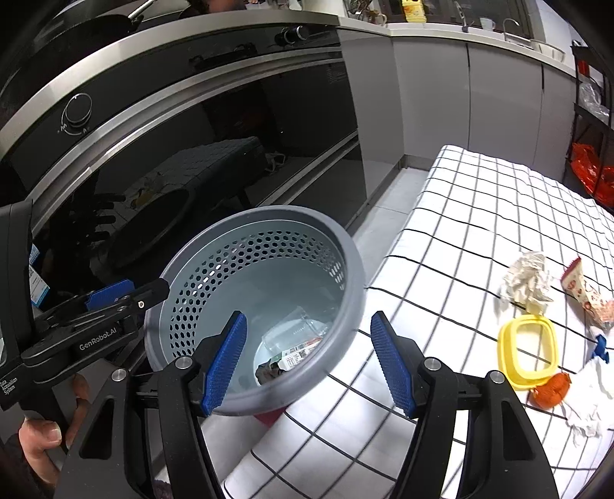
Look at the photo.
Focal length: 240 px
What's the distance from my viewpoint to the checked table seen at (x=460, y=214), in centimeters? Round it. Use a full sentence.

Seen from the camera, the checked table seen at (x=460, y=214) lies at a depth of 26 centimeters.

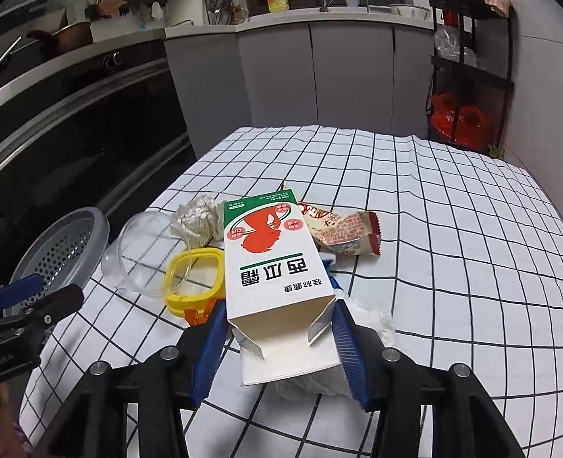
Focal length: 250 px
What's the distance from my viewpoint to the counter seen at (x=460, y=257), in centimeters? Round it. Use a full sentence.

Seen from the camera, the counter seen at (x=460, y=257) lies at a depth of 20 centimeters.

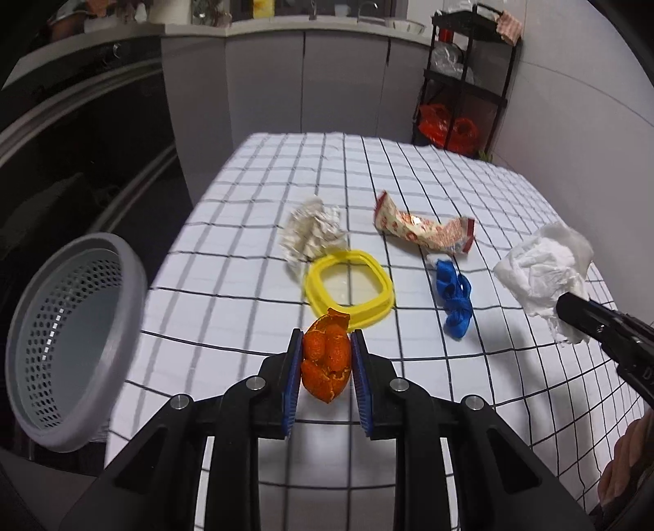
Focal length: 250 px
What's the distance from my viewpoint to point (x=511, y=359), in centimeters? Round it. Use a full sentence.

Seen from the camera, point (x=511, y=359) lies at a depth of 17 centimeters.

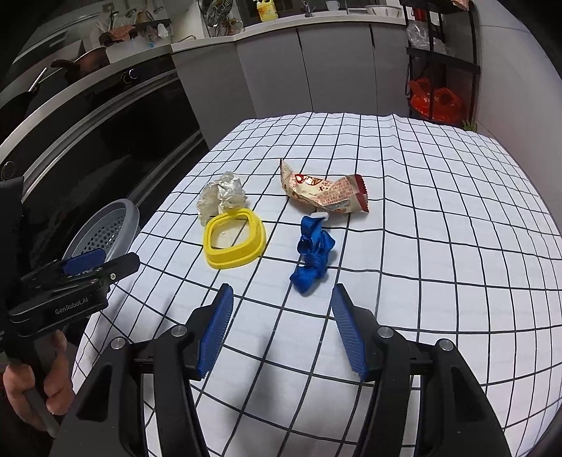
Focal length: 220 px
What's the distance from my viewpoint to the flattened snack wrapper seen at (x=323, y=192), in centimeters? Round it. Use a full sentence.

Seen from the camera, the flattened snack wrapper seen at (x=323, y=192) lies at a depth of 22 centimeters.

